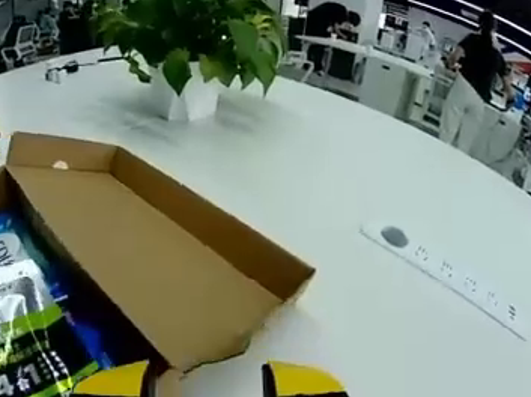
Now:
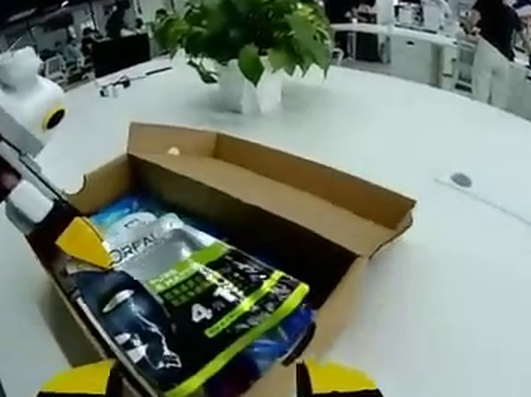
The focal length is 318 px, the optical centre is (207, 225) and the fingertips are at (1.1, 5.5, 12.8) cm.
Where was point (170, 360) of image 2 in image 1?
out of view
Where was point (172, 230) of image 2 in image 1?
[19, 278]
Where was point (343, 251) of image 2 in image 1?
[158, 357]
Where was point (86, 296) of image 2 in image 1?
out of view
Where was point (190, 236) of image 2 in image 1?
[31, 291]
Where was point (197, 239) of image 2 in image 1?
[36, 298]
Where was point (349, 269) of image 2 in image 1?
[162, 376]
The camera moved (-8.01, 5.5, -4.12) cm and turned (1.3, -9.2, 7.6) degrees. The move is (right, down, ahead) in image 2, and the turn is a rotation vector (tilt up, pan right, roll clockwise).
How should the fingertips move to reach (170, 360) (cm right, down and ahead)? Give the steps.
Same point in image 1: out of view, so can't triangulate
Depth ~ 16.5 cm
Right of the camera ~ -2.1 cm
Down from the camera ~ 7.5 cm
From the fingertips = (right, down, depth) - fingertips = (-2.1, 7.5, 16.5) - (1.1, 5.5, 12.8) = (-3.2, 2.0, 3.7) cm
Between the fingers? no
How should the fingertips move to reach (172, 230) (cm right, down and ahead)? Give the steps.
Same point in image 1: (19, 278)
Lens distortion: too large to triangulate
Depth ~ 27.6 cm
Right of the camera = (x - centre x) * depth / focal length = (172 - 207) * 27.6 / 318 = -3.0 cm
Down from the camera = (y - centre y) * depth / focal length = (230 - 225) * 27.6 / 318 = 0.4 cm
From the fingertips = (right, down, depth) - fingertips = (-3.0, 0.4, 27.6) - (1.1, 5.5, 12.8) = (-4.1, -5.1, 14.8) cm
Between the fingers? no
